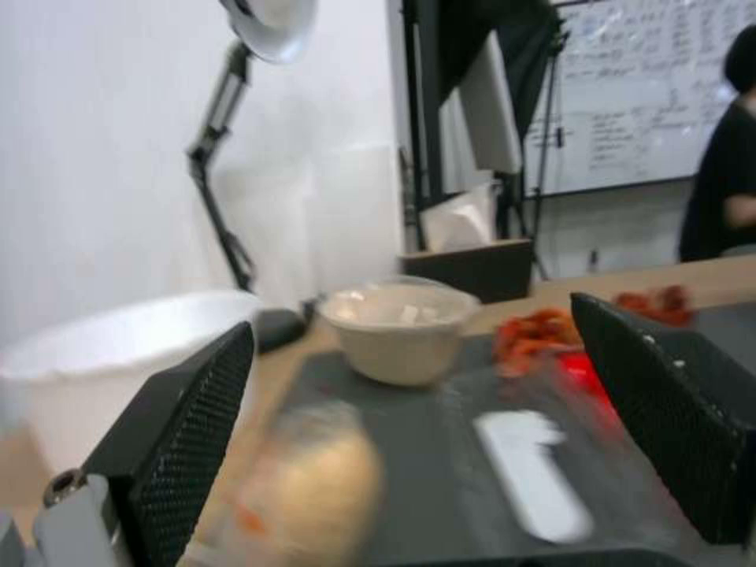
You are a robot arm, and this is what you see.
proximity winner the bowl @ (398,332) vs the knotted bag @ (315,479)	The knotted bag.
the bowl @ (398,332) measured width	13.2 cm.
